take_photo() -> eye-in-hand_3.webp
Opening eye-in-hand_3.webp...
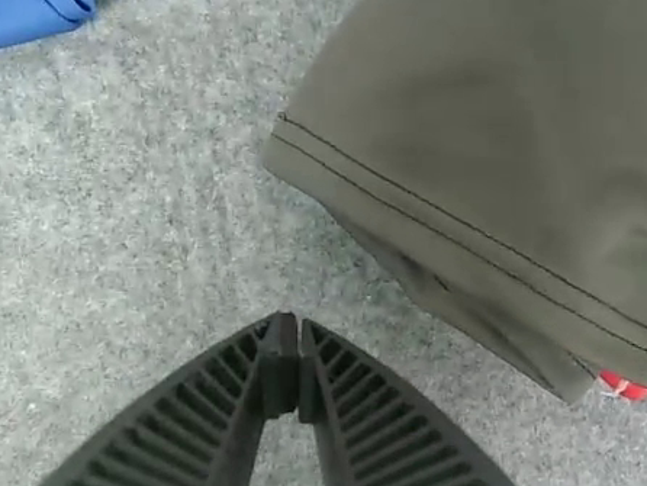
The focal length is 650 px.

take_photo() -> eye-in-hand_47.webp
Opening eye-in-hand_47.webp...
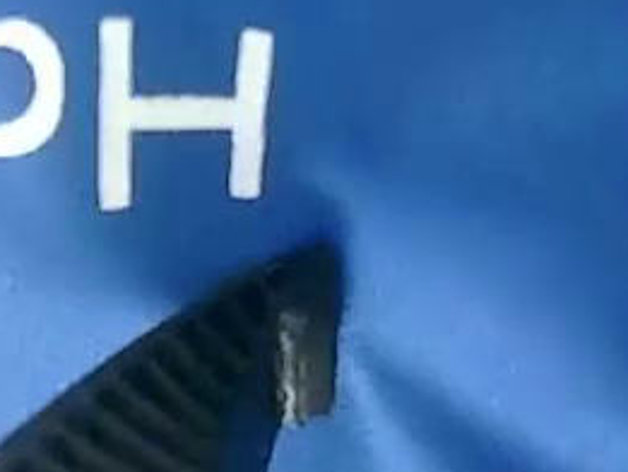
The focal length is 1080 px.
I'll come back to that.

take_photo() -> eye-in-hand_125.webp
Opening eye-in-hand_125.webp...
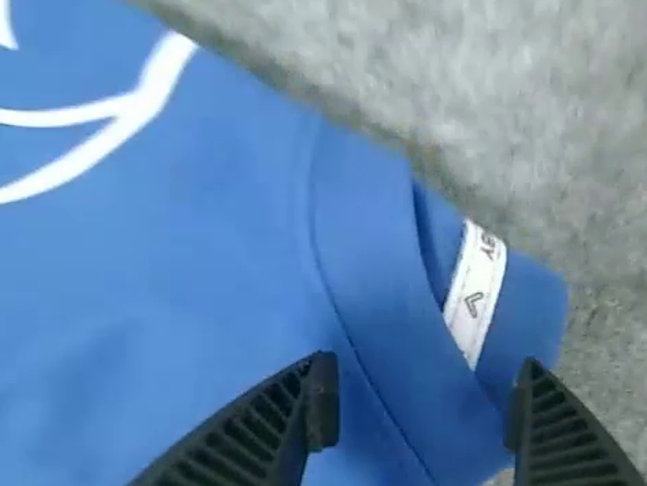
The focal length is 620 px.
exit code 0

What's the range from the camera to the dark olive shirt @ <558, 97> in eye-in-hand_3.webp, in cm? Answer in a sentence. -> The dark olive shirt @ <558, 97> in eye-in-hand_3.webp sits 20.7 centimeters from the camera.
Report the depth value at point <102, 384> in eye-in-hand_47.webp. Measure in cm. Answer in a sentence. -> The range from the camera to point <102, 384> in eye-in-hand_47.webp is 10.7 centimeters.
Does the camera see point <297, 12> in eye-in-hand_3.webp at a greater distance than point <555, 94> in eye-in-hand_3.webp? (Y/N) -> Y.
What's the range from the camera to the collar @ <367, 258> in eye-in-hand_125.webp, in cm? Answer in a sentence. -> The range from the camera to the collar @ <367, 258> in eye-in-hand_125.webp is 13.3 centimeters.
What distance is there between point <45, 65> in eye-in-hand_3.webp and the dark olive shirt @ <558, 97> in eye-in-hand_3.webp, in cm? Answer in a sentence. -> The distance of point <45, 65> in eye-in-hand_3.webp from the dark olive shirt @ <558, 97> in eye-in-hand_3.webp is about 18.6 centimeters.
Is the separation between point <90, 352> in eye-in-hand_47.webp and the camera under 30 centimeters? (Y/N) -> Y.
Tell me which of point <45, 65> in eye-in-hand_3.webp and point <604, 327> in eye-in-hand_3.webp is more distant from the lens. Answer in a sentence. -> For point <45, 65> in eye-in-hand_3.webp versus point <604, 327> in eye-in-hand_3.webp, the deeper object is point <45, 65> in eye-in-hand_3.webp.
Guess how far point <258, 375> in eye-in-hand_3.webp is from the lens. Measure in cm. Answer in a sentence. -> The distance from the camera to point <258, 375> in eye-in-hand_3.webp is 12.2 centimeters.
